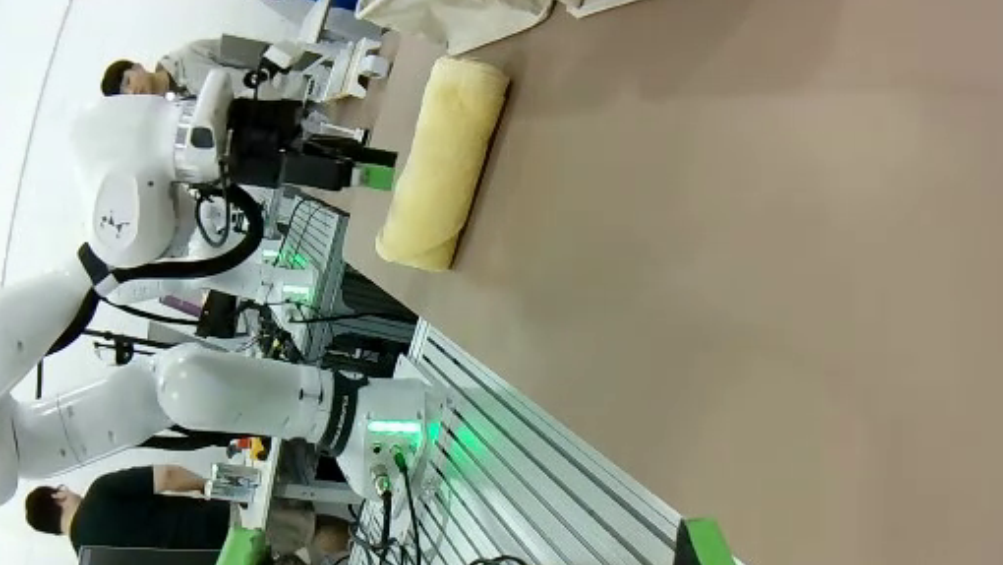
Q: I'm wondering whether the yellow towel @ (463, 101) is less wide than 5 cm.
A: no
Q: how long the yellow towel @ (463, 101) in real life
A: 20.8 cm
